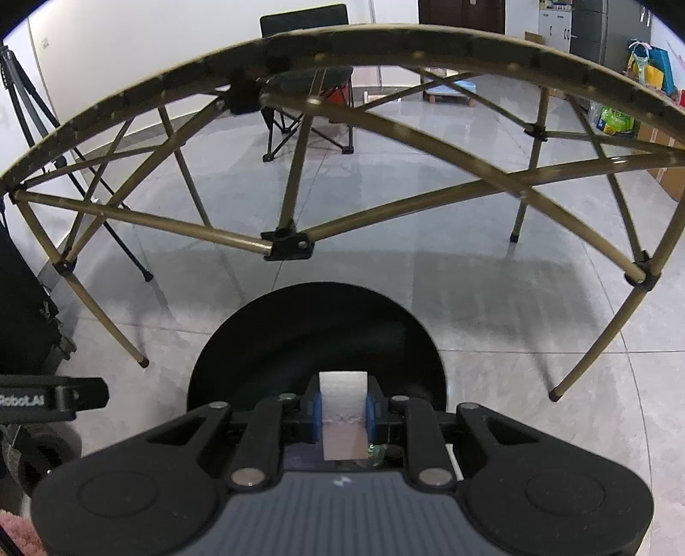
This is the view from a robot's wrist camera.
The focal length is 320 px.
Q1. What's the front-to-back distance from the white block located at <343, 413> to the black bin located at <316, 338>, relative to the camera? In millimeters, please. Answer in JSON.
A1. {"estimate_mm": 246}

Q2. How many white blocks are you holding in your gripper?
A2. You are holding one white block.

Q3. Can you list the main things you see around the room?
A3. Folding frame, black chair, fridge, tiled floor

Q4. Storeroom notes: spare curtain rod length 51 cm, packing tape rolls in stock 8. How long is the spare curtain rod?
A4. 51 cm

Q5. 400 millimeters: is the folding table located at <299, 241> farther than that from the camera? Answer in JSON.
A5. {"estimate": false}

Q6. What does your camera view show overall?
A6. Your gripper is holding a white block in front of a round black object on a grey tiled floor, with a tan folding frame and a room beyond.

